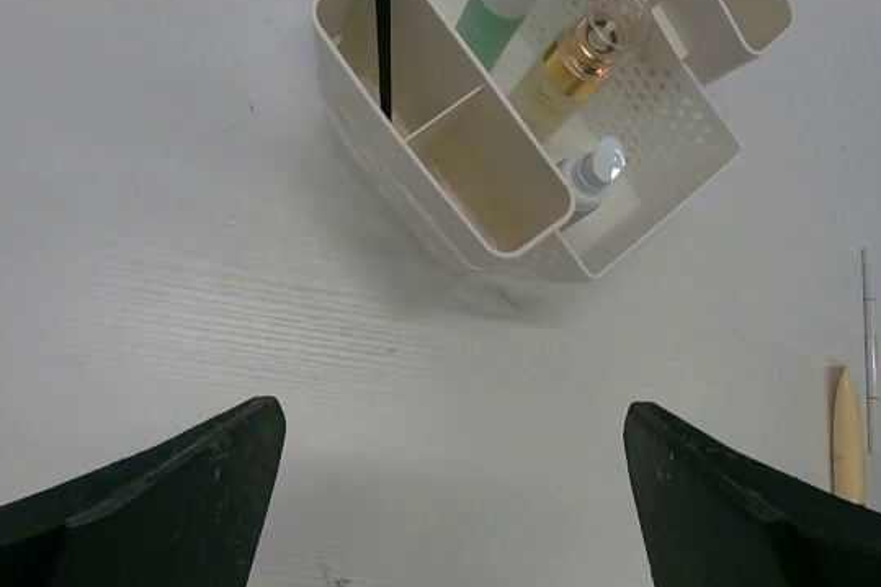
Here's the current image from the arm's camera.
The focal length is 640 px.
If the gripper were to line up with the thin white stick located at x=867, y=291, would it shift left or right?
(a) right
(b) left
a
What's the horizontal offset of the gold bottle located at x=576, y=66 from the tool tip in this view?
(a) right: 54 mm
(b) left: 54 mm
a
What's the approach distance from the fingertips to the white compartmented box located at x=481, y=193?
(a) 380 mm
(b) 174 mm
b
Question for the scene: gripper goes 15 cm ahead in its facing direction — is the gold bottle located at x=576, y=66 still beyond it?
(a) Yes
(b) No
a
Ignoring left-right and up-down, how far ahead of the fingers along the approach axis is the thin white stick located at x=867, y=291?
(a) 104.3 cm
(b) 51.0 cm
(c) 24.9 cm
c
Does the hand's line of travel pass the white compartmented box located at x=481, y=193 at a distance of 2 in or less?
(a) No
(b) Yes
a
